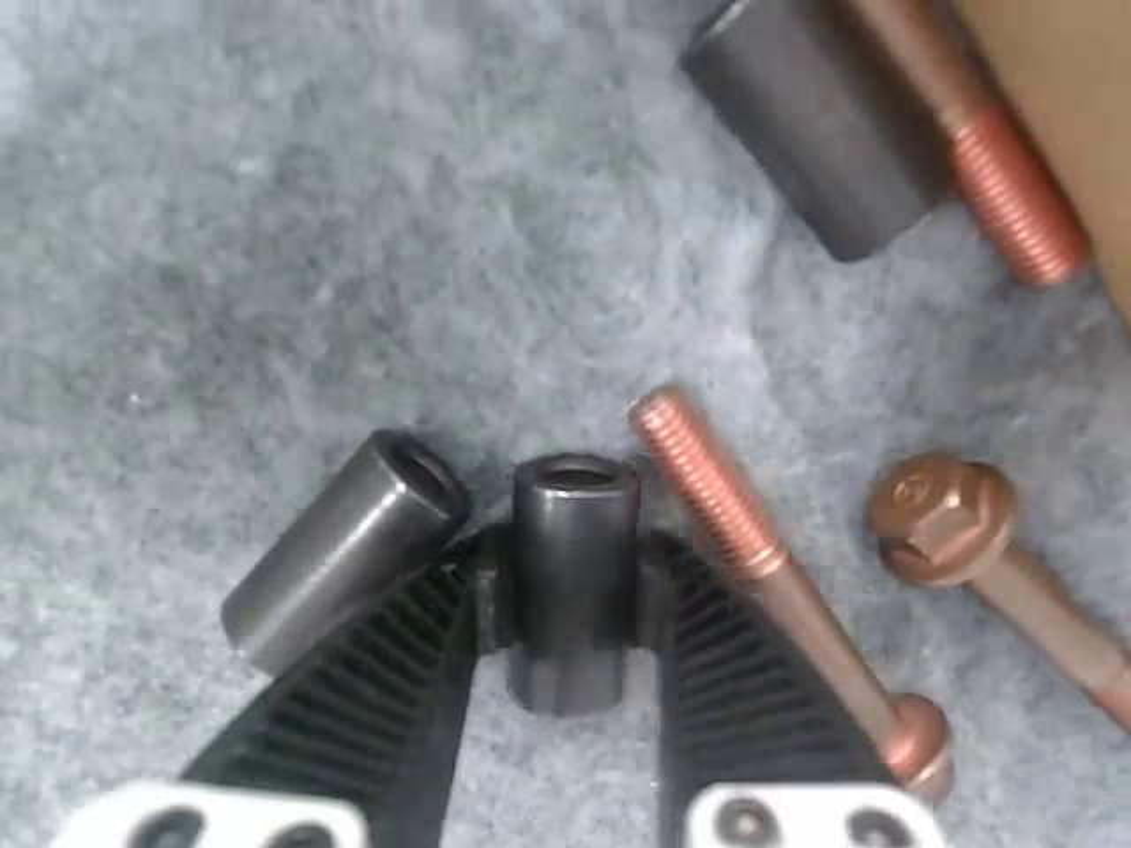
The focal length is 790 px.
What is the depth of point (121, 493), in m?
0.120
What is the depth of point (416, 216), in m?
0.112
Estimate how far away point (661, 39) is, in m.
0.107
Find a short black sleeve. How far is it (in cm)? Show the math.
Location: (575, 539)
Endpoints: (562, 716), (582, 454)
Size in pixels = √((582 − 562)² + (716 − 454)²) = 263 px
True size ≈ 3.8 cm
Distance = focal length × true size ÷ size in pixels = 790 × 3.8 ÷ 263 = 11.4 cm
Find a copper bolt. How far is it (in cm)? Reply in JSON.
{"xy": [778, 585], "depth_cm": 12.1}
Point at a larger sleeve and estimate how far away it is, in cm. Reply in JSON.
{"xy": [813, 115], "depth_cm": 9.6}
